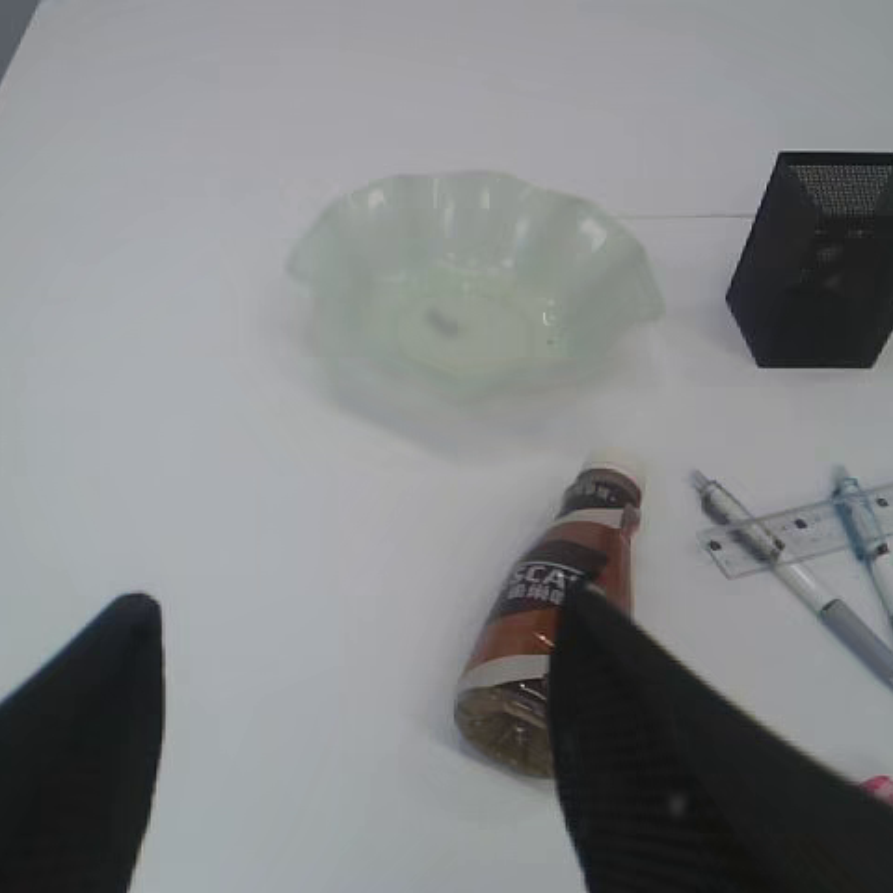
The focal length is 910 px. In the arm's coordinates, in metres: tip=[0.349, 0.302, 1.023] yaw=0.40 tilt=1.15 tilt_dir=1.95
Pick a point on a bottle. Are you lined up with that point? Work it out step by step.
Bottle: at (501, 696)
Where the gripper would land if it went straight down: below the picture
Gap right in the picture ≈ 0.070 m
Gap up in the picture ≈ 0.114 m
Picture right, in the arm's axes = (cos(yaw), sin(yaw)) = (cos(0.40), sin(0.40)) = (0.921, 0.389)
Picture up, in the arm's axes = (-sin(yaw), cos(yaw)) = (-0.389, 0.921)
Move = gap right * picture right + gap up * picture up = 0.070 * (0.921, 0.389) + 0.114 * (-0.389, 0.921) = (0.020, 0.132) m
Goal = tip + move = (0.349, 0.302) + (0.020, 0.132) = (0.369, 0.434) m
Length of the move = sqrt(0.020^2 + 0.132^2) = 0.134 m
Lined up (within 0.02 m)? 0.134 >= 0.02, so no
